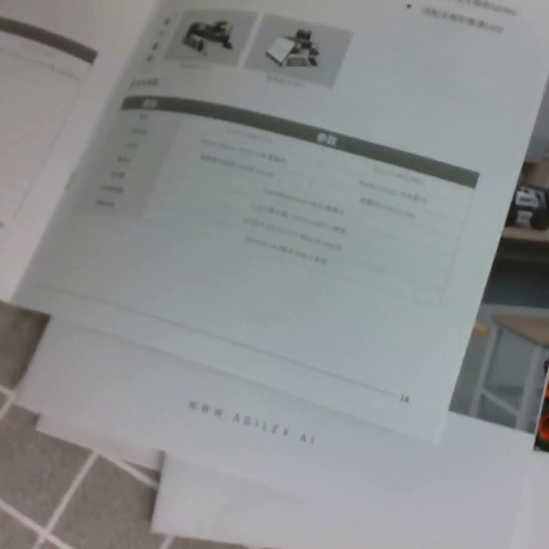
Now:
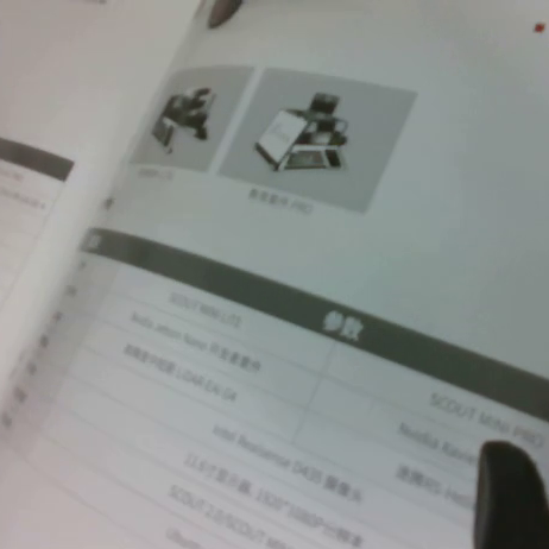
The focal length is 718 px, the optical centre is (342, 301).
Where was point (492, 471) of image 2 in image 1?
on the gripper
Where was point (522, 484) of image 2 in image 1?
on the gripper
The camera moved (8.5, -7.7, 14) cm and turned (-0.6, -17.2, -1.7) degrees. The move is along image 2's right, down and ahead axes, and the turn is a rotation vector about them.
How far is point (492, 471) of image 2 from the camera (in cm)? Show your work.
Same point in image 1: it moves with the camera, so can't triangulate
Depth by eye ≈ 10.3 cm
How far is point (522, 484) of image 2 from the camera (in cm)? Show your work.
Same point in image 1: it moves with the camera, so can't triangulate
Depth by eye ≈ 9.9 cm
